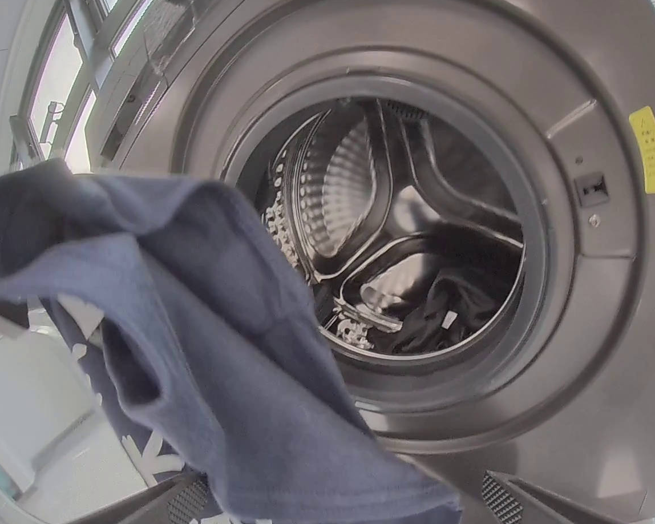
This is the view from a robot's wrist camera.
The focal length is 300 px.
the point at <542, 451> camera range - 21.7 cm
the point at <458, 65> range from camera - 17.7 cm
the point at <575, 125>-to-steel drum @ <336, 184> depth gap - 41.7 cm
